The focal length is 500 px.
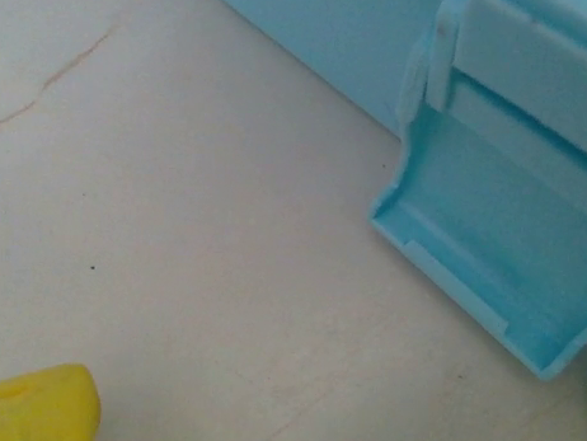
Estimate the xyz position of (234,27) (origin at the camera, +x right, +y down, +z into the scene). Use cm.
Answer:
(-1.7, -5.6, 14.6)

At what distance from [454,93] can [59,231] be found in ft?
0.34

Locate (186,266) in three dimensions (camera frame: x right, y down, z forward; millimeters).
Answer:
(-25, 11, 119)

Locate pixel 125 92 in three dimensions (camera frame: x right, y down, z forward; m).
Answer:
(-0.047, -0.036, 0.143)

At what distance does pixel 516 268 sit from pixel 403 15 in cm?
4.9

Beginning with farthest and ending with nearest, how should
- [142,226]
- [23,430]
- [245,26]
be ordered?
[245,26] → [142,226] → [23,430]

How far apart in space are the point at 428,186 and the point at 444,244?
0.01 m

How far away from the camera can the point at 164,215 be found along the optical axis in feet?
0.41

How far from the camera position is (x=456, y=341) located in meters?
0.10

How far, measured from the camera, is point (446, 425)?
9.6cm

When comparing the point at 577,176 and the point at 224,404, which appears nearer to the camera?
the point at 577,176

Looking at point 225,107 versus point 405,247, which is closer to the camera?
point 405,247

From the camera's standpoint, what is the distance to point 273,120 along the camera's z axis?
0.430ft

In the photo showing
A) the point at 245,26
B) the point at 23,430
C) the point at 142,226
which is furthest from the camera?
the point at 245,26

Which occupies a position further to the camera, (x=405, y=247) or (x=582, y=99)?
(x=405, y=247)

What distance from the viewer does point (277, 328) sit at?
0.360ft

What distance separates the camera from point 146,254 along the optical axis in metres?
0.12

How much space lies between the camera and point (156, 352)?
0.11 metres

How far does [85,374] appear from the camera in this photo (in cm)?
9.6

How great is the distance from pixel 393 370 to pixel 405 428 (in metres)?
0.01

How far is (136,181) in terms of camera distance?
13.1cm

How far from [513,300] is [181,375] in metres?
0.07

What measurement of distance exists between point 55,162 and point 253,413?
8.5 centimetres
